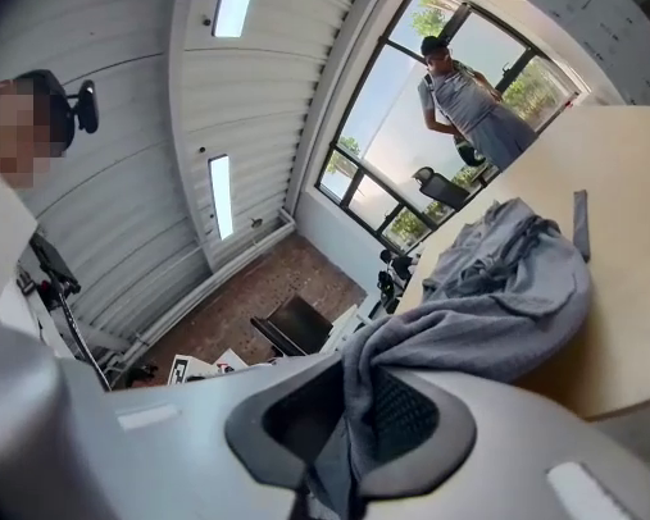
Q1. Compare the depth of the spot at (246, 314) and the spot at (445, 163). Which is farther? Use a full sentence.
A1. Comparing how far the spot at (246, 314) and the spot at (445, 163) are from the camera, the farther is the spot at (246, 314).

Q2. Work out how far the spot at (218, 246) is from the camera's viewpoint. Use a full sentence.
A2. Seen from the camera, the spot at (218, 246) lies at a depth of 298 centimetres.

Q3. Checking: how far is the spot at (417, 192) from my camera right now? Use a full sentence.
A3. From the look of it, the spot at (417, 192) is 245 centimetres from the camera.

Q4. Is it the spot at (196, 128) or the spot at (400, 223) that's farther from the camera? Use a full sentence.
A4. For the spot at (196, 128) versus the spot at (400, 223), the deeper object is the spot at (400, 223).

